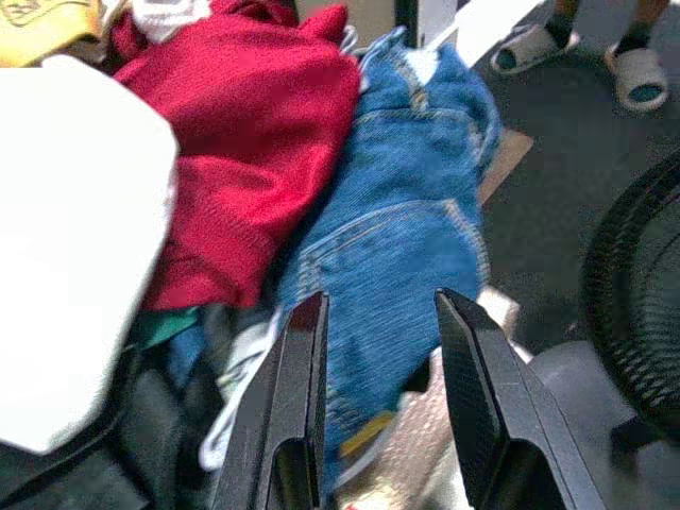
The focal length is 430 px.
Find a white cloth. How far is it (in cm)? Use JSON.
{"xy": [159, 18], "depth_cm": 19.0}
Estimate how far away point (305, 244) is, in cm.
18.9
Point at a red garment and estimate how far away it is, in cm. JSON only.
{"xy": [256, 90], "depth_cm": 17.6}
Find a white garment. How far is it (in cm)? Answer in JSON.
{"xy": [88, 153], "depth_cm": 14.7}
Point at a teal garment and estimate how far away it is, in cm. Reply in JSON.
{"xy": [154, 328], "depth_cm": 16.3}
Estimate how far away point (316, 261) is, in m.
0.186
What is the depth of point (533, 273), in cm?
82.3
